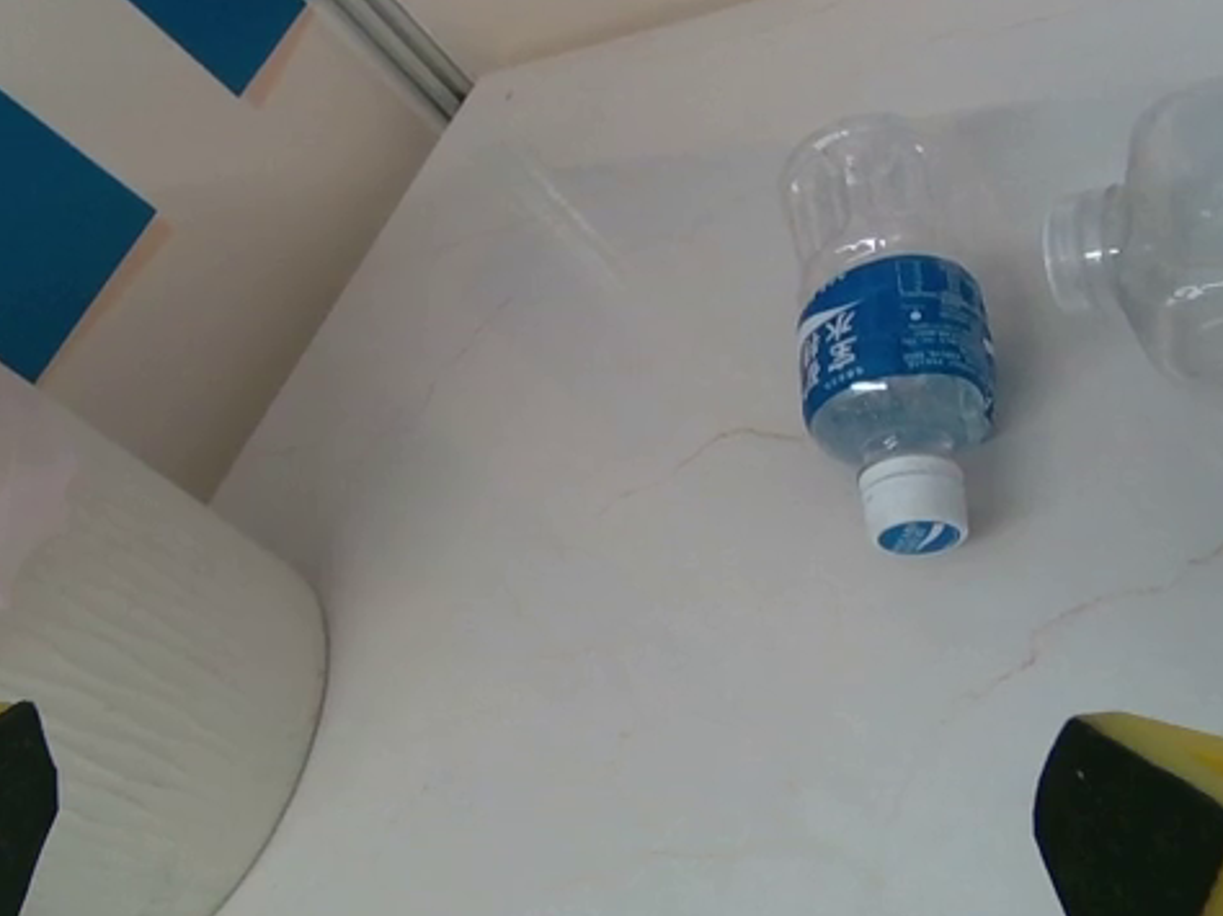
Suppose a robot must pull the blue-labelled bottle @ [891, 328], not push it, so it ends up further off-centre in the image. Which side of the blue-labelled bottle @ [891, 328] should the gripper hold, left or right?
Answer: right
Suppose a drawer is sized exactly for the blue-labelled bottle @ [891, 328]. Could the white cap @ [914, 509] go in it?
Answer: yes
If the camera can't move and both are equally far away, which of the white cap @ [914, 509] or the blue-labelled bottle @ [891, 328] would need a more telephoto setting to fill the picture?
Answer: the white cap
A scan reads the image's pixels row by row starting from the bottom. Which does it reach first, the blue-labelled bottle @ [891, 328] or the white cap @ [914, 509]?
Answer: the white cap
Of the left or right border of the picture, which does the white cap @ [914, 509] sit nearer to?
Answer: right
